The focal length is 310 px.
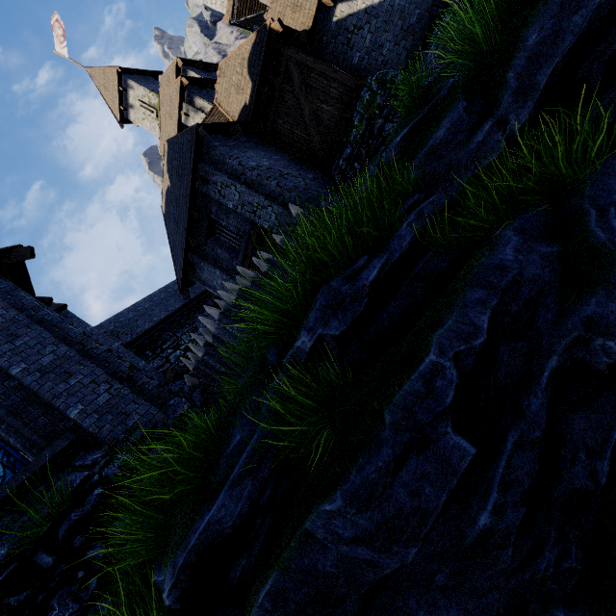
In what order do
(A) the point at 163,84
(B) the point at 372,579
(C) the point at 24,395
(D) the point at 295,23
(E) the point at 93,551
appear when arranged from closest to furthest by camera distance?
(B) the point at 372,579 → (E) the point at 93,551 → (C) the point at 24,395 → (D) the point at 295,23 → (A) the point at 163,84

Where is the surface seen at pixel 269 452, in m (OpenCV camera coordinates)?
(-0.37, 1.40, 2.97)

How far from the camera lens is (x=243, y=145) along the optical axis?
36.9 ft

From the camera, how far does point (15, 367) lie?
6.07m

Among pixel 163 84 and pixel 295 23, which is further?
pixel 163 84

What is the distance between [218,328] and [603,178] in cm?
644

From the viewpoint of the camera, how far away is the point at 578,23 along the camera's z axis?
11.1 feet

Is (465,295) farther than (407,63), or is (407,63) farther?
(407,63)

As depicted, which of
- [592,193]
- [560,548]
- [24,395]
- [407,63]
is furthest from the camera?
[407,63]

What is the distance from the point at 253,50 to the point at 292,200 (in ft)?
19.5

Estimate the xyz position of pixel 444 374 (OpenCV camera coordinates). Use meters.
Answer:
(0.94, 0.46, 2.12)

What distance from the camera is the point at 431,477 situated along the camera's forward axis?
2000 mm

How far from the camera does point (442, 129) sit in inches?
174

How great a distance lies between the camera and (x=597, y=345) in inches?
97.2

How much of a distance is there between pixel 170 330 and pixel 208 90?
15.7 meters

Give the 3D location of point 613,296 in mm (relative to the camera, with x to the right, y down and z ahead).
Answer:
(2442, -88, 2461)

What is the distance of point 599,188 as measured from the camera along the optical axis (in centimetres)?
320

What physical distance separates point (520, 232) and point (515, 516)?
2.70 meters

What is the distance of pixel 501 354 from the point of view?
2.46 m

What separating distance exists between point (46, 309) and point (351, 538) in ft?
28.1

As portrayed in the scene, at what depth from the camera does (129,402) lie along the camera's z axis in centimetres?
632

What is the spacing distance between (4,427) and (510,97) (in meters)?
9.40
